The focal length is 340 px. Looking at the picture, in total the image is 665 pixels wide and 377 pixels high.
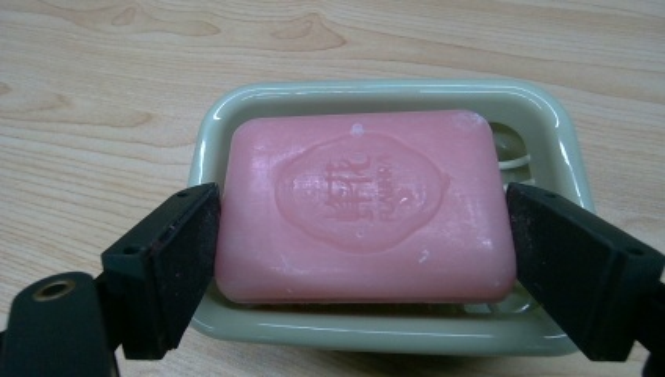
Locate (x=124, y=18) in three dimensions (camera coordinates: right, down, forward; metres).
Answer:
(-0.116, -0.095, 0.190)

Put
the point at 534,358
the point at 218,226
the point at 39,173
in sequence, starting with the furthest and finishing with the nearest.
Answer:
1. the point at 39,173
2. the point at 534,358
3. the point at 218,226

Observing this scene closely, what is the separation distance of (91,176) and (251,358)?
0.353ft

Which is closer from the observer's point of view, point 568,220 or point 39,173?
point 568,220

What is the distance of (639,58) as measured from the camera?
0.153m

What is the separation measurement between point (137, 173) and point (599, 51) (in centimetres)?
21.8

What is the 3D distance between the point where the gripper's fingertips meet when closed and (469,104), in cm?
5.2

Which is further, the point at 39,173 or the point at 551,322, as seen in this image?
the point at 39,173

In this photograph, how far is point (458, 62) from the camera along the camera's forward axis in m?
0.160

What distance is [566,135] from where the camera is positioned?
0.104 m

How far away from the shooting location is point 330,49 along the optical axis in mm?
169

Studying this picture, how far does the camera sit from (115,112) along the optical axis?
164mm

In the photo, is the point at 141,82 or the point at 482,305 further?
the point at 141,82

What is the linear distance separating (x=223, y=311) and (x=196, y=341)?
0.136 ft

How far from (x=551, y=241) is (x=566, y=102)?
0.105 m

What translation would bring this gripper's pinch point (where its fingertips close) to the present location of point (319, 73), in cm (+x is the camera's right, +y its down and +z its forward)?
(-1.5, -6.2, 5.2)

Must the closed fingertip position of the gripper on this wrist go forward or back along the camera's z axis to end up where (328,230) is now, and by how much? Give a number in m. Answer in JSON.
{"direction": "back", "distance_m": 0.024}

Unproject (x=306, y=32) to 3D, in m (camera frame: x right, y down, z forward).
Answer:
(-0.013, -0.080, 0.175)

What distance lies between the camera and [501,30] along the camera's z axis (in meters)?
0.165

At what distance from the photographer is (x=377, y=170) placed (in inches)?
3.66

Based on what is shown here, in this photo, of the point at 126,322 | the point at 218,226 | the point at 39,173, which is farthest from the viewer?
the point at 39,173

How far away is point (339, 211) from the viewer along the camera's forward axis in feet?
0.294

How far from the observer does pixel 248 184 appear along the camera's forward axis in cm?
9.6

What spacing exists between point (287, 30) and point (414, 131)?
0.113m

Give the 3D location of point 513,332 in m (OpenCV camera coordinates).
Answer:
(0.046, 0.036, 0.086)

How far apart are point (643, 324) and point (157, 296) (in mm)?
89

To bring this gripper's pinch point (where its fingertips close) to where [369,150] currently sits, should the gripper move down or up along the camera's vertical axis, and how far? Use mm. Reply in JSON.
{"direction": "up", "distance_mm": 17}
